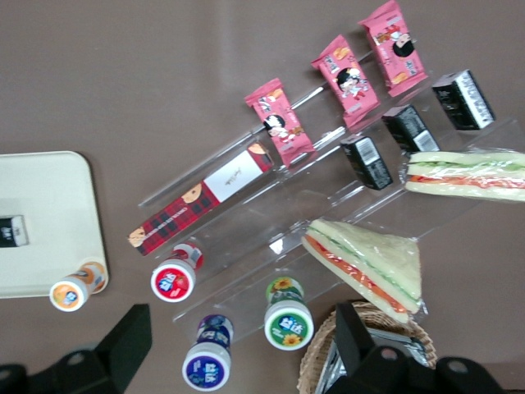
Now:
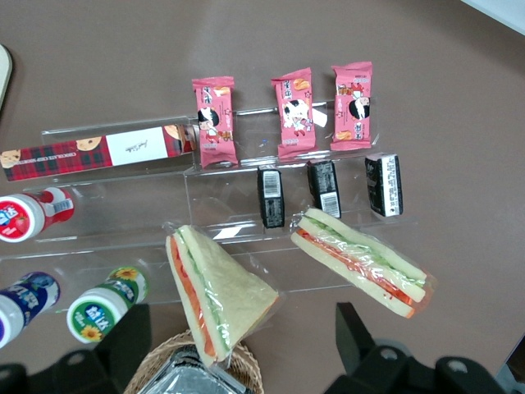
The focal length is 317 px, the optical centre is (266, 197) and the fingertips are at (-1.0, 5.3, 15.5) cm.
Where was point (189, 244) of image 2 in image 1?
[329, 233]
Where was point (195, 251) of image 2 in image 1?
[338, 236]
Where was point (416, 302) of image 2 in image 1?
out of view
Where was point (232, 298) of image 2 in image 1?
[392, 259]
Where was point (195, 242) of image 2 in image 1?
[334, 229]
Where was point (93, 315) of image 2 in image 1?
[287, 325]
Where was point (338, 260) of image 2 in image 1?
[467, 185]
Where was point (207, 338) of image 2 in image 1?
[390, 300]
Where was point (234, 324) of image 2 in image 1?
[409, 278]
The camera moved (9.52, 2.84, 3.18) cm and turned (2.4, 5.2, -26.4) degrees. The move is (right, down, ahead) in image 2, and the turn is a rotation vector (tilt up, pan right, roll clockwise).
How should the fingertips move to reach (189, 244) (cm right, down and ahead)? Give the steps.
Same point in image 1: (329, 233)
Lens distortion: small
With the camera's turn undone = (329, 233) rotated by (-2.4, -5.2, 26.4) degrees = (276, 263)
Disparity in x = 276 - 189 = 87 px
Pixels from centre = 276 - 266 = 10 px
Depth = (focal length × move right - pixels from centre × move ahead) / disparity = (317 × 9.52 - 10 × 3.18) / 87 = (3017.84 - 31.8) / 87 = 2986.04 / 87 = 34.3 cm
Right of the camera = (x - centre x) × depth / focal length = (189 - 266) × 34.3 / 317 = -8.3 cm
Down from the camera = (y - centre y) × depth / focal length = (244 - 197) × 34.3 / 317 = 5.1 cm
Offset = (right, down, depth) - fingertips = (-8.3, 5.1, 34.3) - (-1.0, 5.3, 15.5) = (-7.3, -0.2, 18.8) cm
Between the fingers? no
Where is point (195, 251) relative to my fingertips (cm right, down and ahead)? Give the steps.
Same point in image 1: (338, 236)
Lens distortion: small
With the camera's turn undone = (338, 236) rotated by (-2.4, -5.2, 26.4) degrees = (282, 270)
Disparity in x = 282 - 195 = 87 px
Pixels from centre = 282 - 266 = 16 px
Depth = (focal length × move right - pixels from centre × move ahead) / disparity = (317 × 9.52 - 16 × 3.18) / 87 = (3017.84 - 50.88) / 87 = 2966.96 / 87 = 34.1 cm
Right of the camera = (x - centre x) × depth / focal length = (195 - 266) × 34.1 / 317 = -7.6 cm
Down from the camera = (y - centre y) × depth / focal length = (251 - 197) × 34.1 / 317 = 5.8 cm
Offset = (right, down, depth) - fingertips = (-7.6, 5.8, 34.1) - (-1.0, 5.3, 15.5) = (-6.6, 0.5, 18.6) cm
Between the fingers? no
